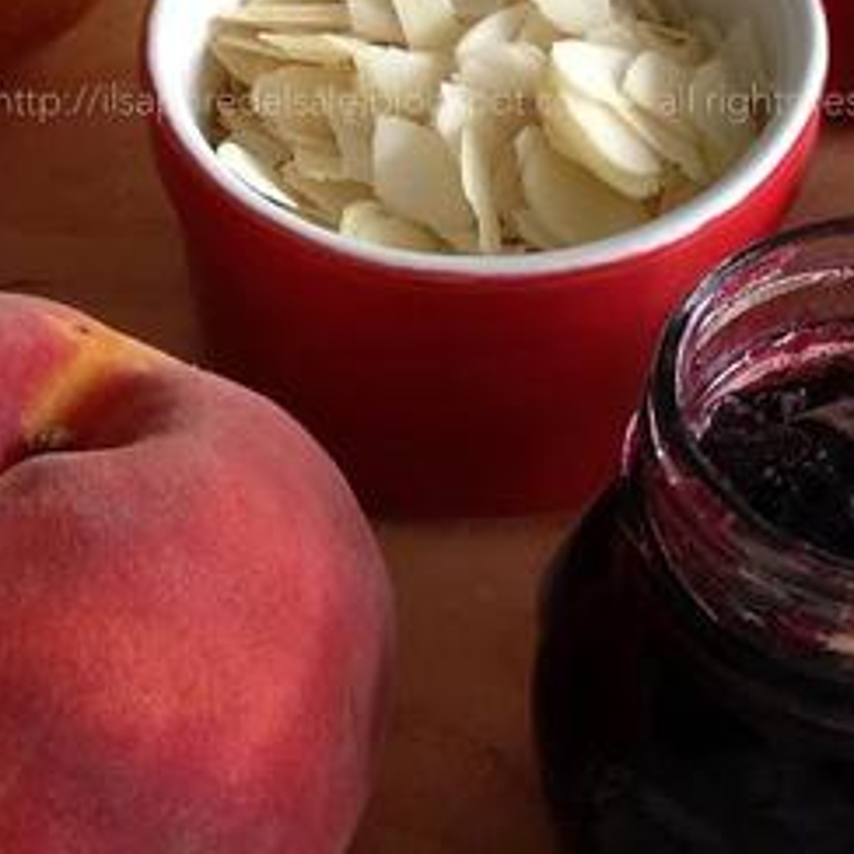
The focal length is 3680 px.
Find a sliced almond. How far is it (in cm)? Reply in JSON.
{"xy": [288, 15], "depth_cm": 52.6}
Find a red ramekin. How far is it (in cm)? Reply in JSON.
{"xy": [470, 323], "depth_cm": 47.8}
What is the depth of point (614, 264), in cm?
47.5
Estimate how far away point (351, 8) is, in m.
0.532
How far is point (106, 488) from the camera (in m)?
0.416
